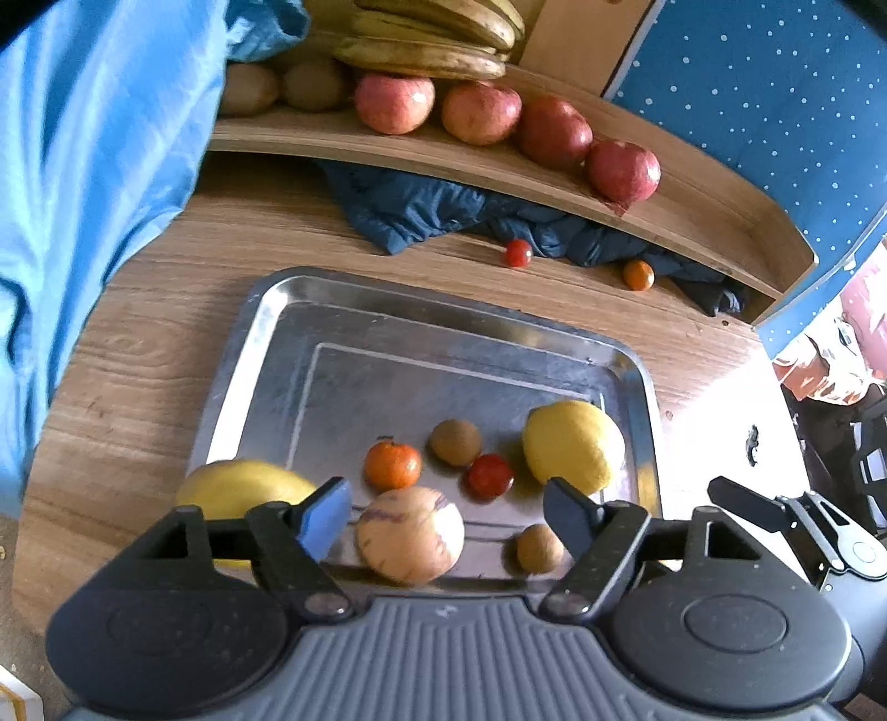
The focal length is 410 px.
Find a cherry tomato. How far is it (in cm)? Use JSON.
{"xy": [488, 477], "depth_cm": 22.6}
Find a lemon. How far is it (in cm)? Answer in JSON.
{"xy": [574, 447], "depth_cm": 21.4}
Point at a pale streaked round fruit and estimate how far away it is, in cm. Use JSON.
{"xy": [411, 536], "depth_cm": 17.4}
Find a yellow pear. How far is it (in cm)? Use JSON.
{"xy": [239, 488], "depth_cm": 15.4}
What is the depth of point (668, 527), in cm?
8.4
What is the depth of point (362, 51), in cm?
23.0
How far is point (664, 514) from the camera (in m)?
0.245
